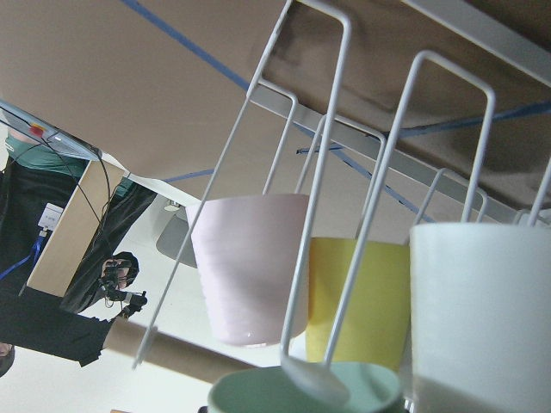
point (430, 214) z-depth:
0.369 m.
d_depth(point (139, 160), point (359, 102)):
0.321 m.
farther item, point (402, 56) vs point (350, 147):
Point (350, 147).
point (221, 22) camera range:
0.223 m.
point (287, 22) depth (from camera):
0.204 m.
